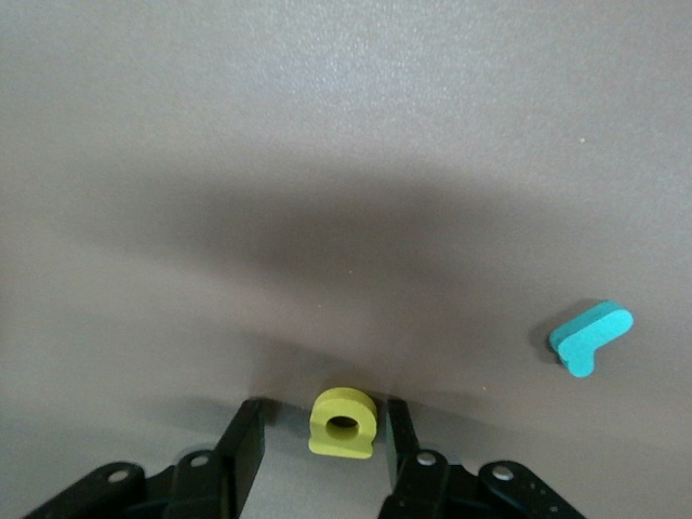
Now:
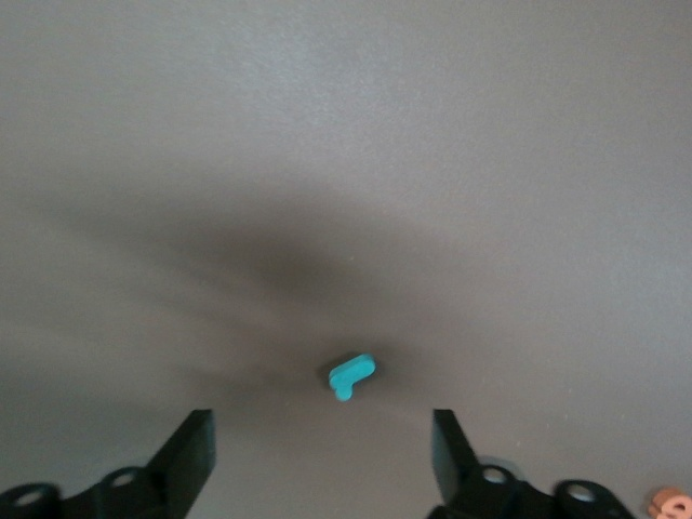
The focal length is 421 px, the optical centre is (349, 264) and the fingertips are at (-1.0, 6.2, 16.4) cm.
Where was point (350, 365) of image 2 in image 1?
[589, 320]
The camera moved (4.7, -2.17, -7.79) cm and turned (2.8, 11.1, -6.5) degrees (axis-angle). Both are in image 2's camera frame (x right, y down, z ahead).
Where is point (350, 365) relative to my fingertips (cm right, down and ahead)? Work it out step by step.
Same point in image 1: (589, 320)
Lens distortion: small
Corrected for the turn = (589, 320) rotated by (-2.8, -11.1, 6.5) degrees = (484, 356)
Disparity in x = 484 − 350 = 134 px
Pixels from centre = 484 − 349 = 135 px
Depth = (focal length × move right − pixels from centre × move ahead) ÷ disparity = (421 × 4.7 − 135 × (-7.79)) ÷ 134 = (1978.7 − (-1051.65)) ÷ 134 = 3030.35 ÷ 134 = 22.6 cm
Right of the camera = (x − centre x) × depth ÷ focal length = (350 − 349) × 22.6 ÷ 421 = 0.1 cm
Down from the camera = (y − centre y) × depth ÷ focal length = (365 − 264) × 22.6 ÷ 421 = 5.4 cm
From the fingertips = (right, down, depth) − fingertips = (0.1, 5.4, 22.6) − (-1.0, 6.2, 16.4) = (1.1, -0.8, 6.2) cm
Is that point where the fingertips would close? no
